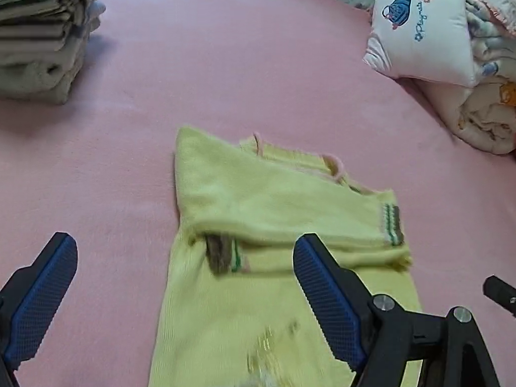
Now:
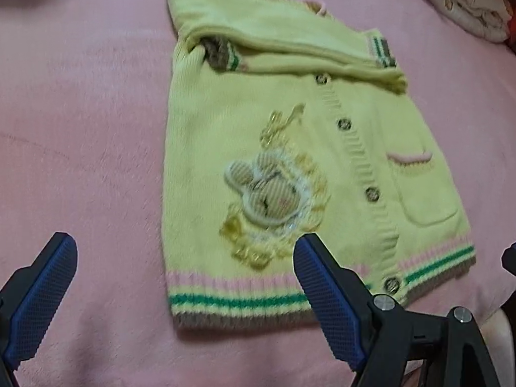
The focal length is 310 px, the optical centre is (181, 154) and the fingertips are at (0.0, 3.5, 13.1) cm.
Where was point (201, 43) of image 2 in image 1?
[204, 238]
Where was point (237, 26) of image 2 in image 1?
[245, 219]
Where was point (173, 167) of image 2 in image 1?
out of view
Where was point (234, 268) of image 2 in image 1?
out of view
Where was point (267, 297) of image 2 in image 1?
out of view
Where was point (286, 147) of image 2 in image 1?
[271, 369]
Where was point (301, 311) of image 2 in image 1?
out of view
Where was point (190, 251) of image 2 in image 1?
out of view
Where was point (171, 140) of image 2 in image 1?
[156, 371]
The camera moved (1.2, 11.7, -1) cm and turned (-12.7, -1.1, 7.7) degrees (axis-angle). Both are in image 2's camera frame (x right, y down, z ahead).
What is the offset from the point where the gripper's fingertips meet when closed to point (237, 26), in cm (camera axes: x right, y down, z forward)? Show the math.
In image 1: (245, 219)
Lens distortion: too large to triangulate
Depth ≈ 30.6 cm
Right of the camera ≈ 5.9 cm
Down from the camera ≈ -13.6 cm
From the fingertips = (right, down, depth) − fingertips = (5.9, -13.6, 30.6) − (0.0, 3.5, 13.1) = (5.9, -17.1, 17.5) cm
Would closing now pinch that exact spot? no
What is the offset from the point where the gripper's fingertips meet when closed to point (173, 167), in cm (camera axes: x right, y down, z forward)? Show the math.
In image 1: out of view, so can't triangulate
Depth ≈ 20.4 cm
Right of the camera = (x − centre x) × depth ÷ focal length = (173 − 181) × 20.4 ÷ 310 = -0.5 cm
Down from the camera = (y − centre y) × depth ÷ focal length = (167 − 154) × 20.4 ÷ 310 = 0.9 cm
From the fingertips = (right, down, depth) − fingertips = (-0.5, 0.9, 20.4) − (0.0, 3.5, 13.1) = (-0.5, -2.6, 7.3) cm
Would closing now pinch that exact spot? no
